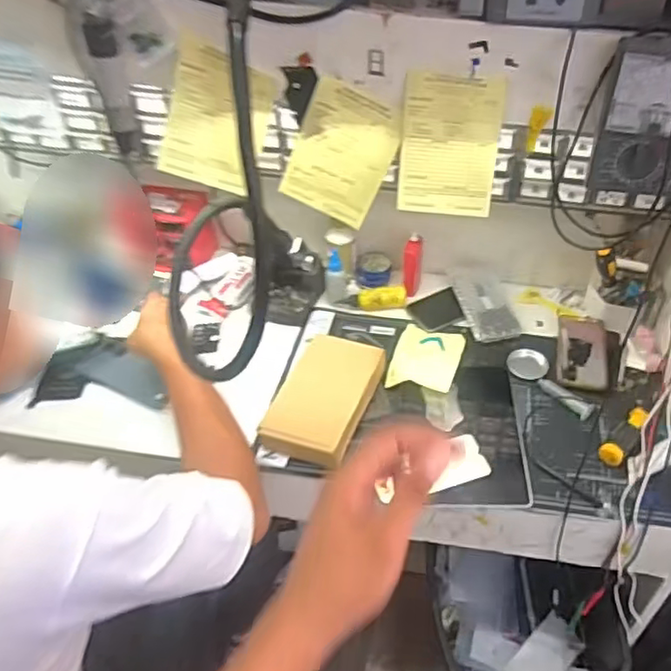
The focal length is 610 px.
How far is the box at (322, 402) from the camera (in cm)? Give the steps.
Edges: (350, 340), (293, 458)
True span ≈ 18.9 cm
Span in pixels = √((350 − 293)² + (458 − 340)²) = 131 px
Distance = focal length × true span ÷ span in pixels = 610 × 18.9 ÷ 131 = 88.0 cm
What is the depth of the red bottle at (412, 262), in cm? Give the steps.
Edges: (414, 234), (409, 297)
True span ≈ 11.5 cm
Span in pixels = √((414 − 409)² + (297 − 234)²) = 63 px
Distance = focal length × true span ÷ span in pixels = 610 × 11.5 ÷ 63 = 111.3 cm
